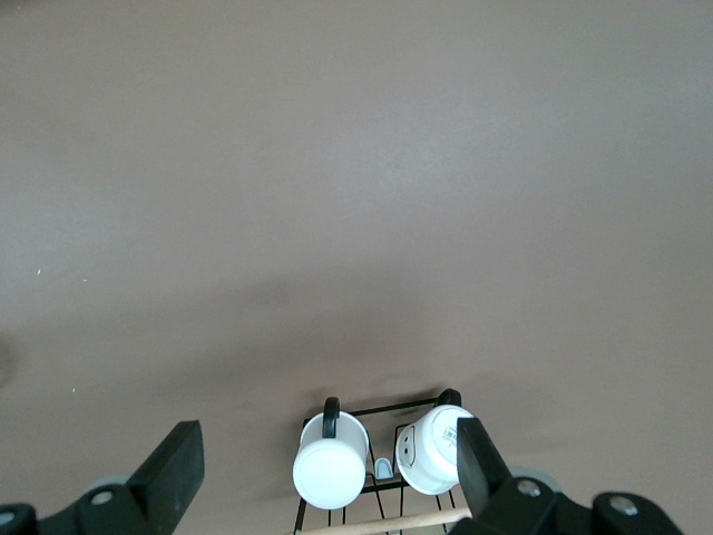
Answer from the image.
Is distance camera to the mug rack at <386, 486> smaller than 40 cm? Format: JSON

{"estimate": false}

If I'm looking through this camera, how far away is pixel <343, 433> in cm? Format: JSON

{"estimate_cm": 53.8}

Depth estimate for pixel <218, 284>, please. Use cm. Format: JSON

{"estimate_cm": 62.9}

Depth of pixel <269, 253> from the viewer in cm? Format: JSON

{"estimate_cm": 62.2}

